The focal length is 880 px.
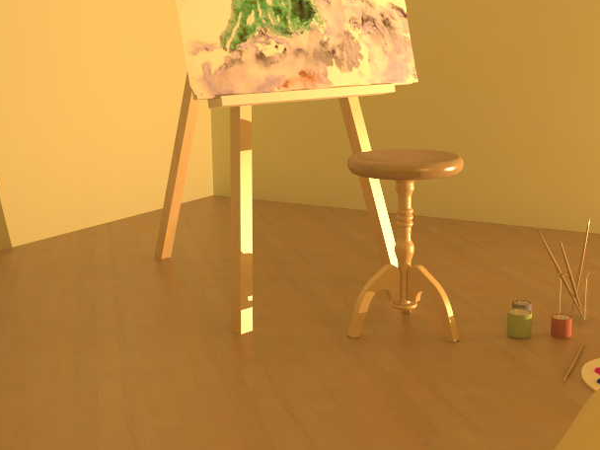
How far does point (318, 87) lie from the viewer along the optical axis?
292cm

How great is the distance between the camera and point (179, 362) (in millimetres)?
2514

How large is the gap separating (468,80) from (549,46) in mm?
415

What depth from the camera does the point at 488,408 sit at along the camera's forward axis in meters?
2.19

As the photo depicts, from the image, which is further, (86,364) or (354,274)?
(354,274)

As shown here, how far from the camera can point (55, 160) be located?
13.5ft

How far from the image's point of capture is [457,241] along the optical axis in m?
3.95

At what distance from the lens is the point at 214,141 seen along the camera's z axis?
5124 millimetres

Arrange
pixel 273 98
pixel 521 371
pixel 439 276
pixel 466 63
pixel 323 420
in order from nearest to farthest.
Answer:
pixel 323 420 → pixel 521 371 → pixel 273 98 → pixel 439 276 → pixel 466 63

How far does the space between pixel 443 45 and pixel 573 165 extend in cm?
85

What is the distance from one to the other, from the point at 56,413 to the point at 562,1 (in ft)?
9.57

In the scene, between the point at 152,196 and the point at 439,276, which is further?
the point at 152,196

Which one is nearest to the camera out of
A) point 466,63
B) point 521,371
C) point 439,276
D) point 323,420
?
point 323,420

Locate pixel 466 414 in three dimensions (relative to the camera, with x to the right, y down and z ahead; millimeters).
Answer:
(403, 460, 2153)

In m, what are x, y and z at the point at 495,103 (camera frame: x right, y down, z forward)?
(0.94, -0.58, 4.19)

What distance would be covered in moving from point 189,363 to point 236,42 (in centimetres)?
99

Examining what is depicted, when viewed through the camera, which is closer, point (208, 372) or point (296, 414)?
point (296, 414)

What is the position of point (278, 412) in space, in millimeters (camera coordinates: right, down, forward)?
(-53, 461, 2180)

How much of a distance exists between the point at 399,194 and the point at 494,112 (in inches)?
67.5

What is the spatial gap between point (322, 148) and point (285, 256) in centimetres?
118

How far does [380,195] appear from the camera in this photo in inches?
126

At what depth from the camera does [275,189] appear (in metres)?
4.96

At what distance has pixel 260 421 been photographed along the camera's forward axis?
212 centimetres
